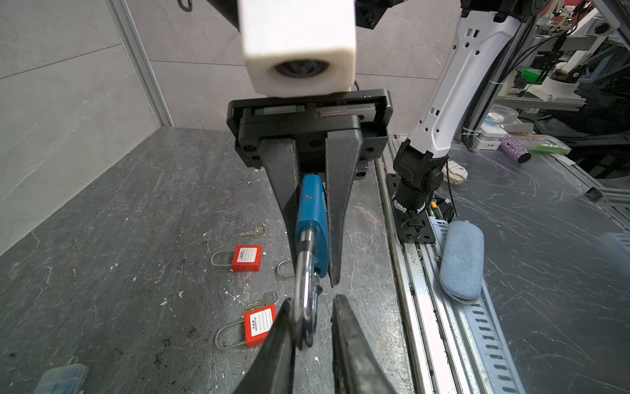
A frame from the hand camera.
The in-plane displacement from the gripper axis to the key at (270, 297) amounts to 6.9 centimeters to the left and 22.2 centimeters down.
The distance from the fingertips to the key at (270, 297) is 29.6 centimeters.
